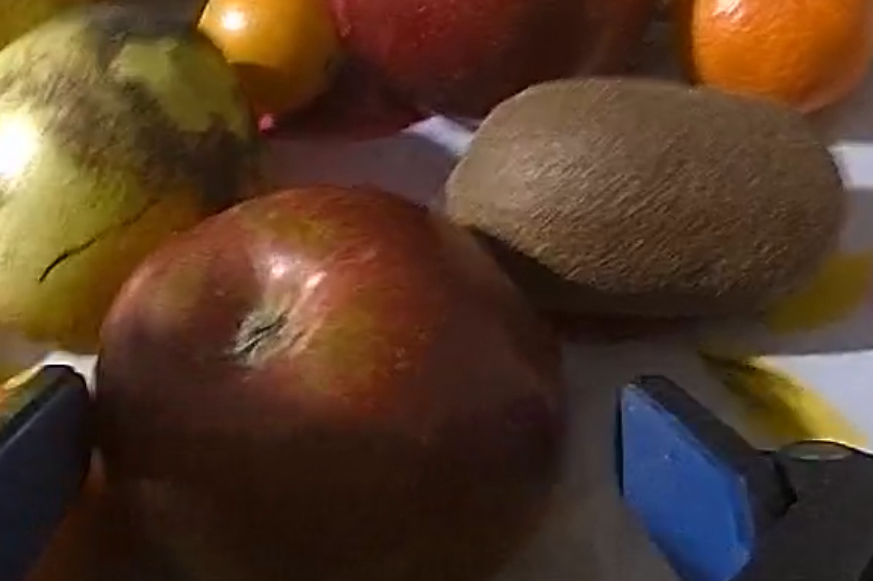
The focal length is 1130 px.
Using pixel coordinates with the origin at the top-left corner, does the kiwi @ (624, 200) have a larger x value than the tiny orange fruit @ (775, 2)?
1: yes
2: no
2
For the kiwi to be kept by the crop, which half of the frame should be trimmed off, left or right?
1: right
2: left
2
Reading the photo as a north-up map, which of the kiwi or the tiny orange fruit @ (775, 2) would you reach first when walking in from its northern edge?
1: the tiny orange fruit
2: the kiwi
1
After rotating the image 180 degrees, would the tiny orange fruit @ (775, 2) be shown lower than the kiwi?
1: no
2: yes
2
